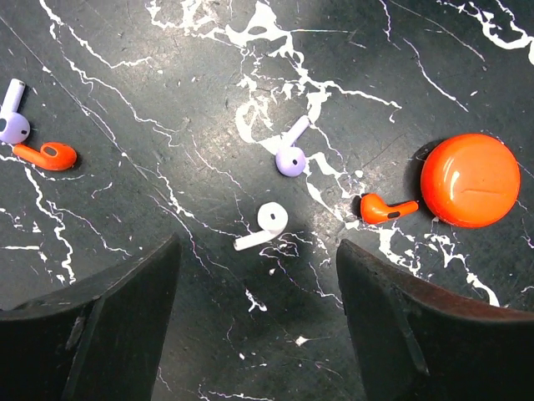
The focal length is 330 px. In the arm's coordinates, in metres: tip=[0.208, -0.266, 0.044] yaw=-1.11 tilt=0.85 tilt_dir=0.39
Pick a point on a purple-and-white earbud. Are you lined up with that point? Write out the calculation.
Purple-and-white earbud: at (13, 123)
Going straight down, the gripper lands at: (254, 237)
Error right in the picture ≈ -0.119 m
Error up in the picture ≈ 0.058 m
Picture right, in the arm's axes = (cos(yaw), sin(yaw)) = (cos(-1.11), sin(-1.11)) = (0.445, -0.896)
Picture up, in the arm's axes = (-sin(yaw), cos(yaw)) = (0.896, 0.445)
Move = error right * picture right + error up * picture up = -0.119 * (0.445, -0.896) + 0.058 * (0.896, 0.445) = (-0.001, 0.132) m
Target = tip + move = (0.208, -0.266) + (-0.001, 0.132) = (0.207, -0.134) m
Length of the move = sqrt((-0.001)^2 + 0.132^2) = 0.132 m
Lined up (within 0.02 m)? 0.132 >= 0.02, so no
